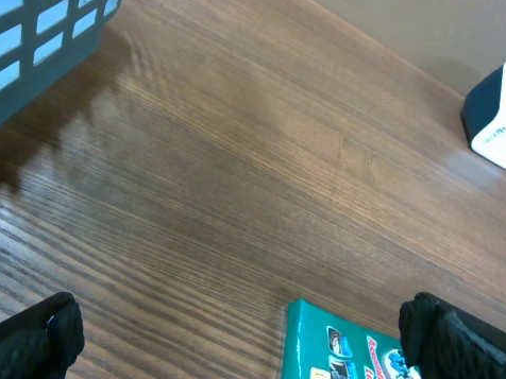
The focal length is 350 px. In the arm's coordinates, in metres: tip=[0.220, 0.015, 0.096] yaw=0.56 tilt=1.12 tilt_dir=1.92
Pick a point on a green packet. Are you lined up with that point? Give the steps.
Green packet: at (334, 350)
Spot straight below the gripper: (158, 366)
Error right in the image ≈ 0.099 m
Error up in the image ≈ 0.012 m
Image right, in the arm's axes = (cos(yaw), sin(yaw)) = (cos(0.56), sin(0.56)) = (0.847, 0.531)
Image up, in the arm's axes = (-sin(yaw), cos(yaw)) = (-0.531, 0.847)
Move = error right × image right + error up × image up = 0.099 × (0.847, 0.531) + 0.012 × (-0.531, 0.847) = (0.077, 0.063) m
New position = tip + move = (0.220, 0.015) + (0.077, 0.063) = (0.297, 0.078) m
Distance to move = √(0.077² + 0.063²) = 0.099 m
Lined up (within 0.02 m)? 0.099 ≥ 0.02, so no
